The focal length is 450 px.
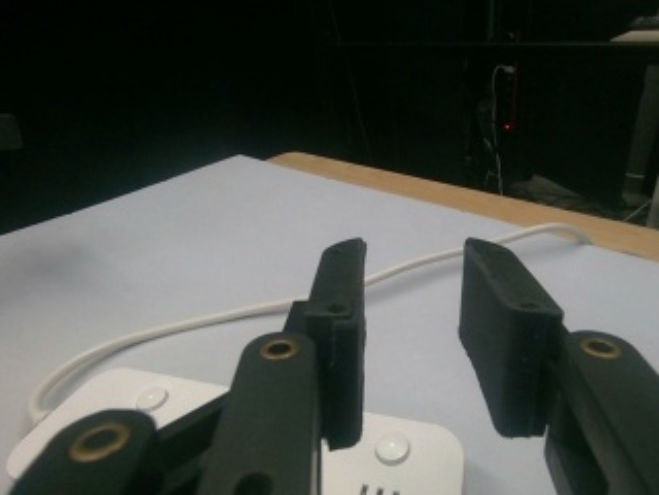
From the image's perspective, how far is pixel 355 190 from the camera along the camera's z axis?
54.4 cm

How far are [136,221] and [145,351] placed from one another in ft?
0.81

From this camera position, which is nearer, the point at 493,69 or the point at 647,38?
the point at 647,38

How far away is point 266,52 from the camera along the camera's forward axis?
3.889 ft

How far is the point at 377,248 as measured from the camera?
41.4 cm

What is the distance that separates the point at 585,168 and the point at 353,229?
68.79 inches

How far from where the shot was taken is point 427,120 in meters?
1.59

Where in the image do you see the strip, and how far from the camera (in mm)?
(167, 397), 237 mm

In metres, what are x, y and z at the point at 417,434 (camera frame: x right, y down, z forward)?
(0.039, 0.083, 0.197)

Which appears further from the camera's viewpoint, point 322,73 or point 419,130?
point 419,130

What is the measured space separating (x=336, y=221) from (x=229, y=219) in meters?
0.12

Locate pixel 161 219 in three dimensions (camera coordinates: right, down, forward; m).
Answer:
(-0.190, -0.032, 0.527)

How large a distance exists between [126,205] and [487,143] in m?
1.77

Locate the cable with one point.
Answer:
(188,324)

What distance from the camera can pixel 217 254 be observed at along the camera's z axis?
43.8 cm

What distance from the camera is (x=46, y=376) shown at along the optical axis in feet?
0.94

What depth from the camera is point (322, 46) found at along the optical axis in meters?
1.28

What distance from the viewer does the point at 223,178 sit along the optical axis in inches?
25.03

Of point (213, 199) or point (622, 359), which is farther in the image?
point (213, 199)
